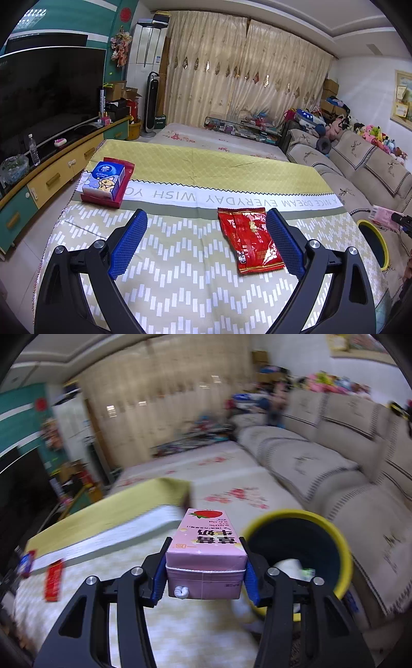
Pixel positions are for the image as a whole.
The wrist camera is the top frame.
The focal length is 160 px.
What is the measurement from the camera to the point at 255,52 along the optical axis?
1991mm

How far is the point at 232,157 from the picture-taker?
361 mm

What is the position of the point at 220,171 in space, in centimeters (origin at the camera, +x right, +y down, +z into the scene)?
(3.3, 0.4, 32.4)

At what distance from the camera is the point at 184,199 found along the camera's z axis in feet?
0.80

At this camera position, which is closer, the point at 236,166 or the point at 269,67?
the point at 236,166

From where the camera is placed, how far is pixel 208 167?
32.5 centimetres

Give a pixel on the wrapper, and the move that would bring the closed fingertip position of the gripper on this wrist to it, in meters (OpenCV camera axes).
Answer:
(249, 241), offset (0.061, 0.062, 0.059)

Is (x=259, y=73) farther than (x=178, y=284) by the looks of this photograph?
Yes

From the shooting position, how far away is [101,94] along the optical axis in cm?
133.7

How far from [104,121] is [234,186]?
168.1 cm

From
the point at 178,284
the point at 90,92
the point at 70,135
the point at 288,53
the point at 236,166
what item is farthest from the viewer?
the point at 288,53

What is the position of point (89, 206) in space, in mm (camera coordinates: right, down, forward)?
(-167, 54, 182)

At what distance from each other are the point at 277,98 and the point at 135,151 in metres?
2.75

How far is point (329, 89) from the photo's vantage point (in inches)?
73.25

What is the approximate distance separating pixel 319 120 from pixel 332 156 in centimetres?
59.6

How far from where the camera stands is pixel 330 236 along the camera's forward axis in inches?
8.37

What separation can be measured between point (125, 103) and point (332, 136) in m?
2.90

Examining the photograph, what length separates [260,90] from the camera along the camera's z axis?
2.34 meters
